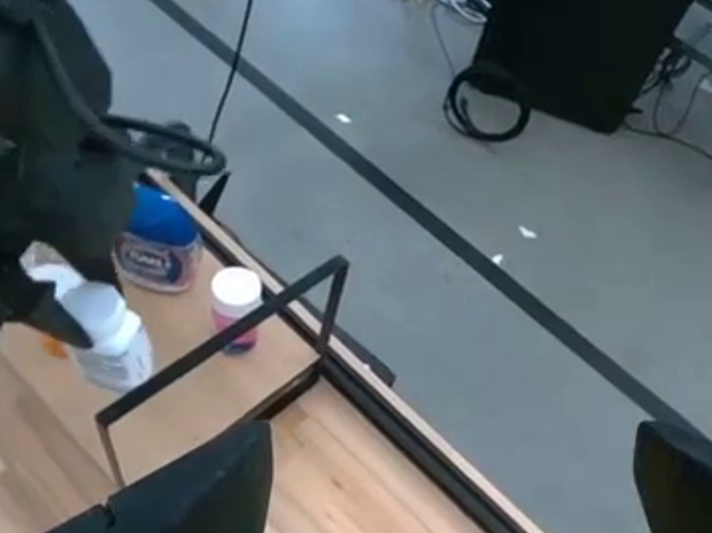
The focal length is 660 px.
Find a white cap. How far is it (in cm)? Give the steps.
Location: (93, 301)
Endpoints: (78, 284), (117, 331)
Size in the image = sqrt((117 - 78)^2 + (331 - 284)^2) = 61 px
Actual size: about 4.0 cm
Depth = focal length * actual size / size in the image = 660 * 4.0 / 61 = 43.3 cm
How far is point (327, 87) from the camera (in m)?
2.302
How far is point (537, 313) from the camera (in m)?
1.911
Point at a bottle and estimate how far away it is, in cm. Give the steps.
Location: (115, 366)
Endpoints: (73, 355), (137, 317)
Size in the image = sqrt((137 - 73)^2 + (355 - 317)^2) = 74 px
Actual size: about 5.0 cm
Depth = focal length * actual size / size in the image = 660 * 5.0 / 74 = 44.6 cm
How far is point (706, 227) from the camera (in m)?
2.323
